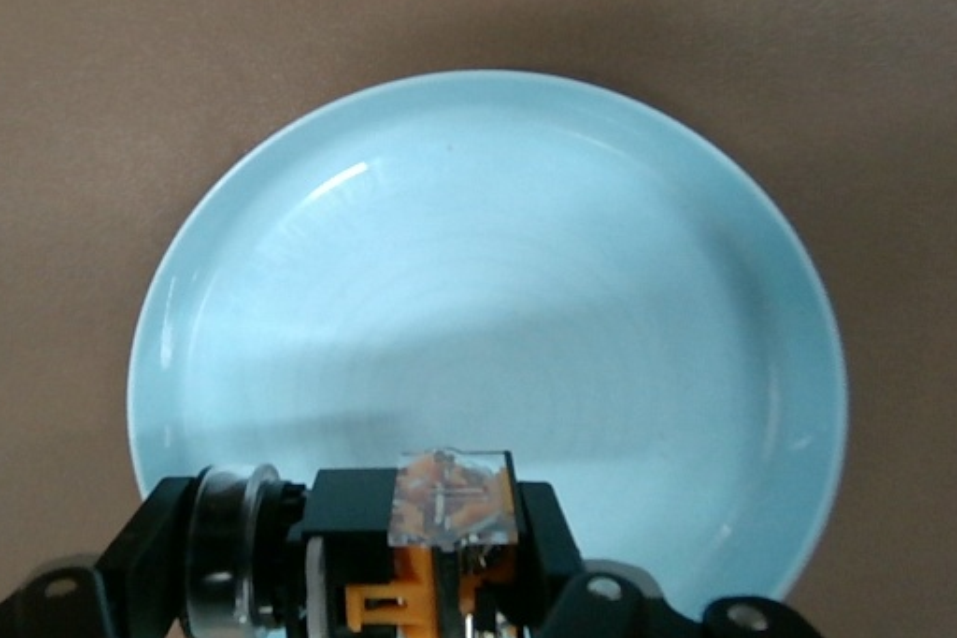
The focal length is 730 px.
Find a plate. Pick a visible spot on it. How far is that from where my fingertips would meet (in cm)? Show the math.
Where the fingertips would meet: pixel (354, 534), depth ~ 16.4 cm
Plate: pixel (466, 261), depth ~ 19.3 cm
Ahead = object depth - fingertip depth = 19.3 - 16.4 = 2.9 cm
Right of the fingertips ~ 2.8 cm
Down from the fingertips ~ -6.2 cm
Distance = sqrt(ahead**2 + right**2 + down**2) = sqrt(2.9**2 + 2.8**2 + (-6.2)**2) = 7.4 cm
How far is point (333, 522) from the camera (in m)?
0.131
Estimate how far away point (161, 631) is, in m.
0.134
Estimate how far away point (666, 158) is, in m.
0.178
